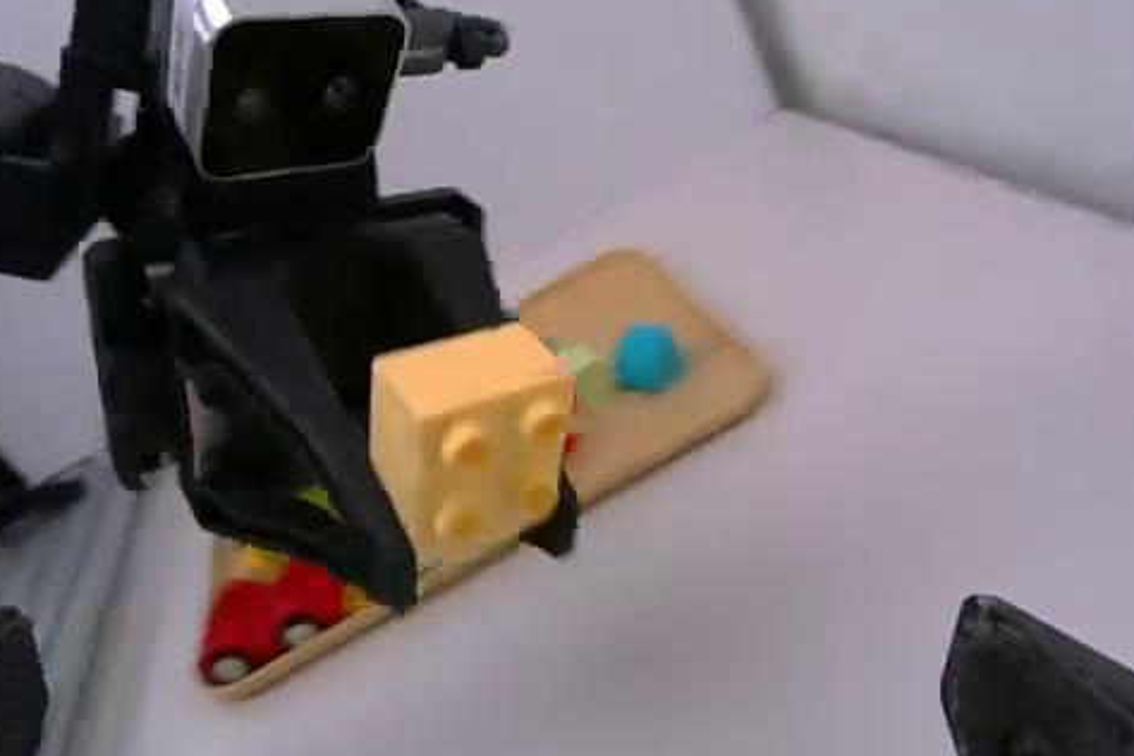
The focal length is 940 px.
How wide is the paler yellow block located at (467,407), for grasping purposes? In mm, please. 36 mm
